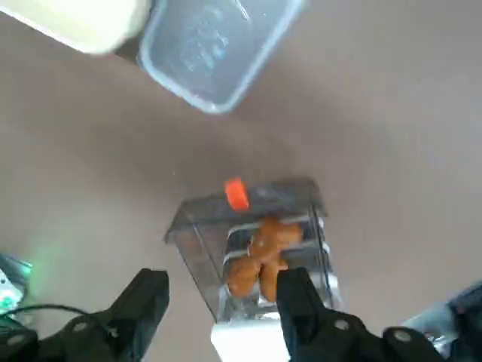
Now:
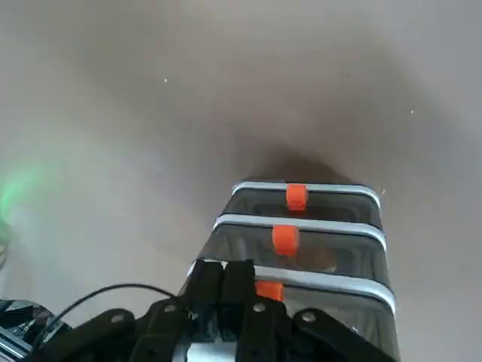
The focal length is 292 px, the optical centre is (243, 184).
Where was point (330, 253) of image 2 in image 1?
[299, 262]
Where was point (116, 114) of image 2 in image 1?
[138, 198]
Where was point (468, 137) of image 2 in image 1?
[360, 180]
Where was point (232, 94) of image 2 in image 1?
[220, 176]
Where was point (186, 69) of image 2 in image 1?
[187, 165]
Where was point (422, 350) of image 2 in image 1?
[374, 312]
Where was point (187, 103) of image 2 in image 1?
[190, 185]
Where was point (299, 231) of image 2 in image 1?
[279, 253]
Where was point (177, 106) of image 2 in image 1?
[183, 187]
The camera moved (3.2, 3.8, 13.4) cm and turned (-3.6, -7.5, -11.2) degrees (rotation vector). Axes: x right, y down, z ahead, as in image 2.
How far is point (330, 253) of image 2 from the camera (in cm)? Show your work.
Same point in image 1: (299, 262)
Lens distortion: small
Corrected for the turn = (299, 262) rotated by (3.6, 7.5, 11.2) degrees = (323, 258)
Shift in x = 323 − 330 = -7 px, too small to triangulate
Depth ≈ 18.9 cm
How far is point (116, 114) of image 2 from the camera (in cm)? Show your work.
Same point in image 1: (138, 198)
Lens distortion: small
Corrected for the turn = (138, 198) rotated by (3.6, 7.5, 11.2) degrees = (180, 163)
Shift in x = 180 − 116 = 64 px
Pixels from centre = 180 − 243 = -63 px
Depth = (focal length × move right − pixels from centre × move ahead) ÷ shift = (292 × 3.2 − (-63) × 13.4) ÷ 64 = (934.4 − (-844.2)) ÷ 64 = 1778.6 ÷ 64 = 27.8 cm
